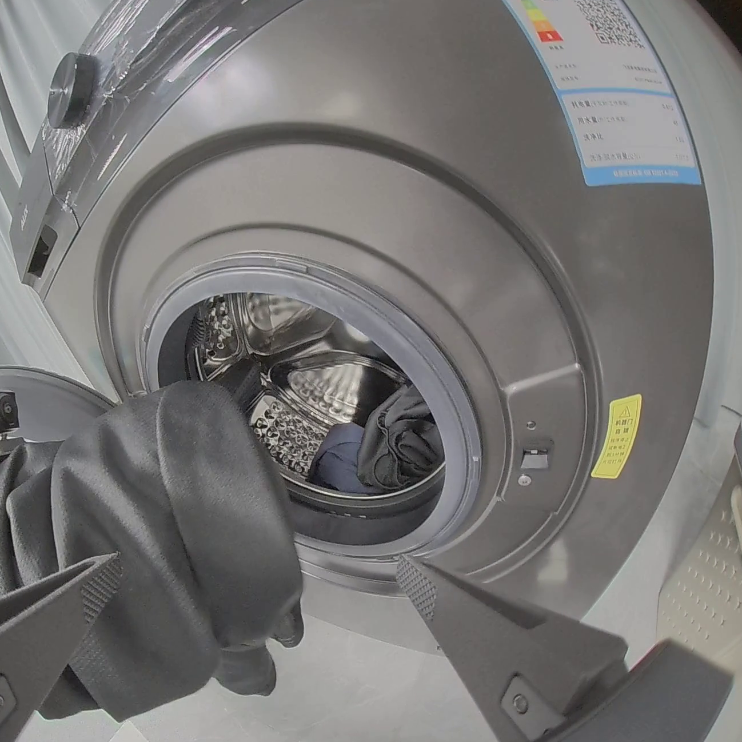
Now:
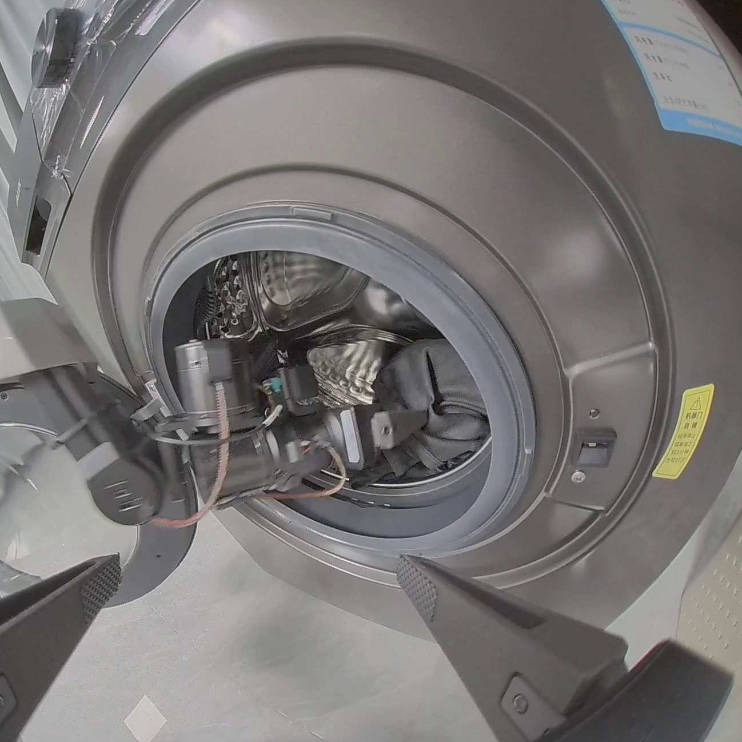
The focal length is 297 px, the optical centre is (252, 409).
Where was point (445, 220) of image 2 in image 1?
[397, 273]
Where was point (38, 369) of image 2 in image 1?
moved
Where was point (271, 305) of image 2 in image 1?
[255, 330]
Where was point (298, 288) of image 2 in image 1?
[281, 315]
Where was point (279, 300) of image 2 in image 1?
[262, 325]
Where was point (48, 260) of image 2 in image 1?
[50, 284]
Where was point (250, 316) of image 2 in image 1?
[235, 341]
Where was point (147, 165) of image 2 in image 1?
[152, 210]
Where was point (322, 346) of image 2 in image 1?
[302, 370]
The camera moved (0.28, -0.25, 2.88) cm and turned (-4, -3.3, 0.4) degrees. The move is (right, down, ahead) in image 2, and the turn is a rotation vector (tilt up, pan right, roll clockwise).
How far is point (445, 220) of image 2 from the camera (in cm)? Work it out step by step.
Match in image 1: (397, 273)
Lens distortion: too large to triangulate
Estimated depth ≈ 9.1 cm
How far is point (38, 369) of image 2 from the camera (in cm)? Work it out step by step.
Match in image 1: it moved, so can't triangulate
Estimated depth ≈ 17.5 cm
